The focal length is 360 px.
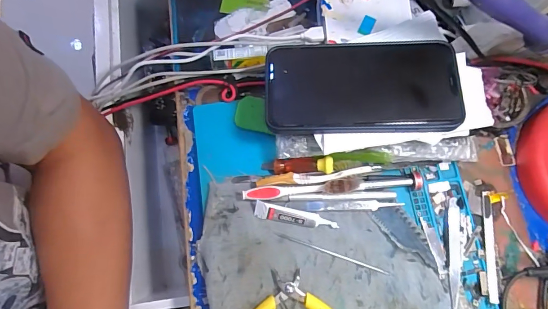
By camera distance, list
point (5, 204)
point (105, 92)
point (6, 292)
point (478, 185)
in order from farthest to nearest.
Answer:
point (105, 92) → point (478, 185) → point (6, 292) → point (5, 204)

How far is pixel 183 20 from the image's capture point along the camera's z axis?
1.282 ft

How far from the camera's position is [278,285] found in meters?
0.315

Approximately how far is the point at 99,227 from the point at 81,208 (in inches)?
0.91

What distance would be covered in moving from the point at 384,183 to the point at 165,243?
0.320 metres

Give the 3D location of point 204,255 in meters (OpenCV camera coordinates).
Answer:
(-0.064, 0.092, 0.322)

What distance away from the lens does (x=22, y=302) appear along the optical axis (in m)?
0.323

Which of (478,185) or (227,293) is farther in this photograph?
(478,185)

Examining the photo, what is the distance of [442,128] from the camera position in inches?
11.45

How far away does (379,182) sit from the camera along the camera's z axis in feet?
1.109

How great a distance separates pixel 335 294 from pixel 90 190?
23.4cm

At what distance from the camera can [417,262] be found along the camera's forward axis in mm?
325

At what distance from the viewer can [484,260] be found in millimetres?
329

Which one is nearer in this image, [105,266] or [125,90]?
[105,266]

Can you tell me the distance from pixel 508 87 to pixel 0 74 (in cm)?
44.5

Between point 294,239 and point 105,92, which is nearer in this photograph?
point 294,239

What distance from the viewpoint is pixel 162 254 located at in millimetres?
496

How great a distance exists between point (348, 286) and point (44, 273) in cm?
26.8

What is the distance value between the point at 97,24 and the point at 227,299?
358 mm

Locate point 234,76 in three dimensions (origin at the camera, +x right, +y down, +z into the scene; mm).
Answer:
(-41, -80, 365)

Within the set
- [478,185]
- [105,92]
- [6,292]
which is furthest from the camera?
[105,92]

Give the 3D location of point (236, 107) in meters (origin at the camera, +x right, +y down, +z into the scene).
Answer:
(-0.038, -0.047, 0.358)

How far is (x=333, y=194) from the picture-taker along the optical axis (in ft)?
1.090
